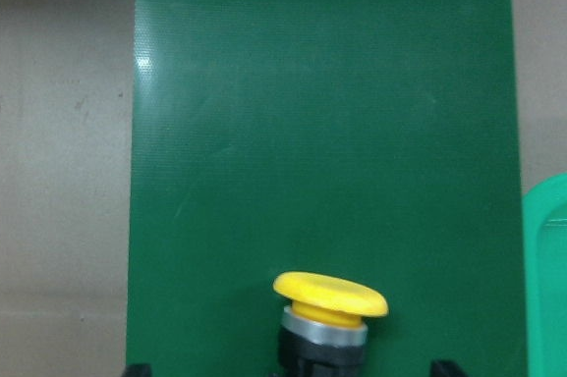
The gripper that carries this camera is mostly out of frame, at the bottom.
Distance from the fingertips to the yellow button located at 328,311: 3.1 centimeters.
